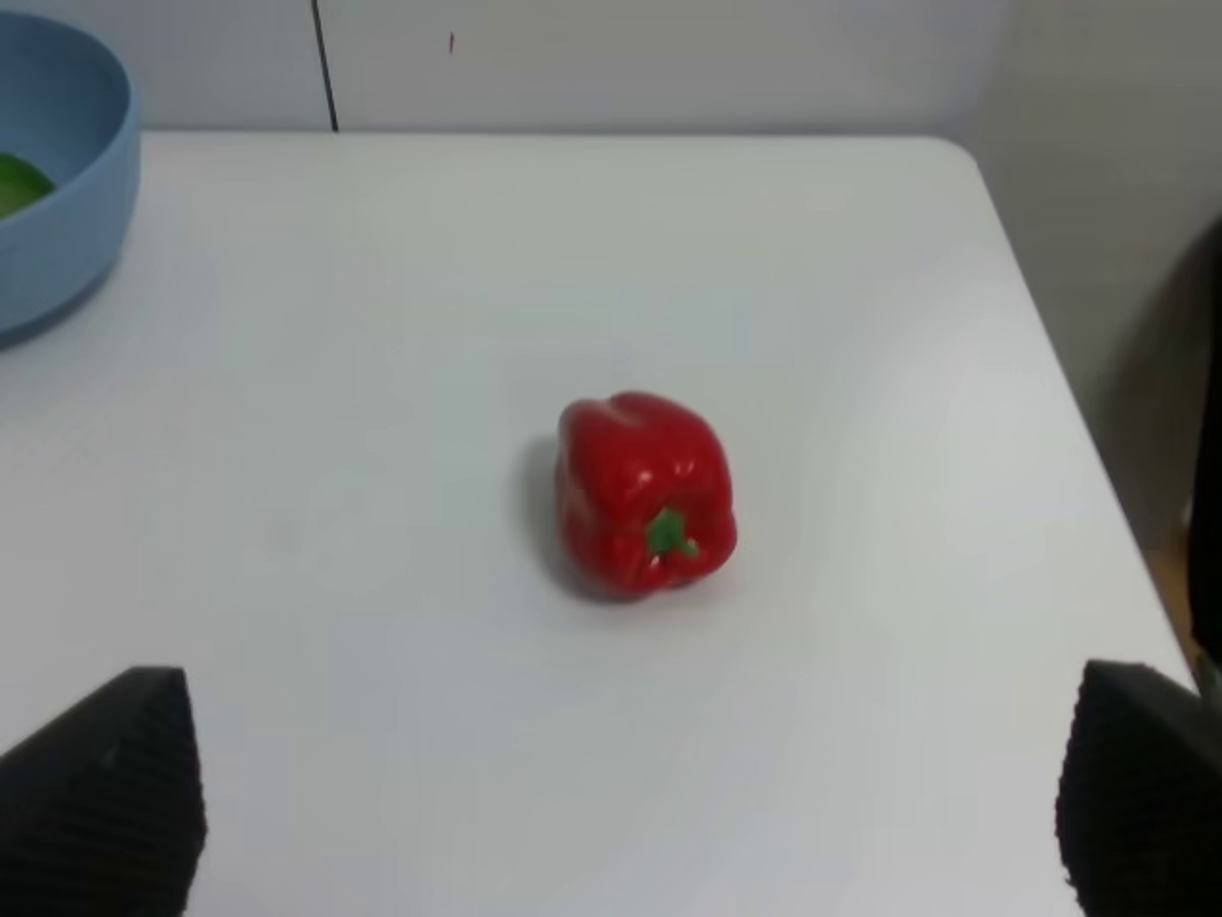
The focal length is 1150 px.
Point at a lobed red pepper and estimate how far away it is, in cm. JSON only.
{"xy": [642, 472], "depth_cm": 44.5}
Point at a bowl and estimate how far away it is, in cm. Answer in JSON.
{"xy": [69, 106], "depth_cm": 59.6}
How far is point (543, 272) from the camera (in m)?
0.61
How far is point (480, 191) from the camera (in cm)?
65.2
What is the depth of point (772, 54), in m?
0.66
